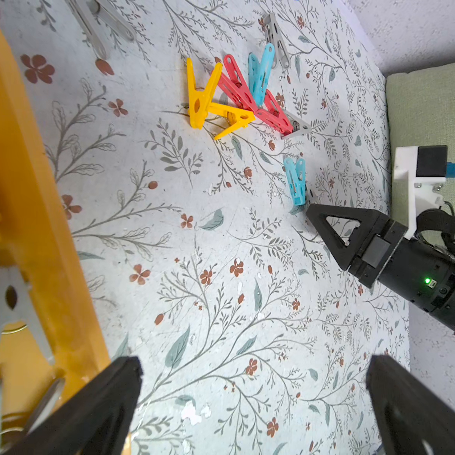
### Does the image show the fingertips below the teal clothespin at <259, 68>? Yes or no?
yes

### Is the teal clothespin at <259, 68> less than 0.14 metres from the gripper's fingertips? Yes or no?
no

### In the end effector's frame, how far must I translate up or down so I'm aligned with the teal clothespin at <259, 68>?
0.106 metres up

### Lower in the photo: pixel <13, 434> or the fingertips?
pixel <13, 434>

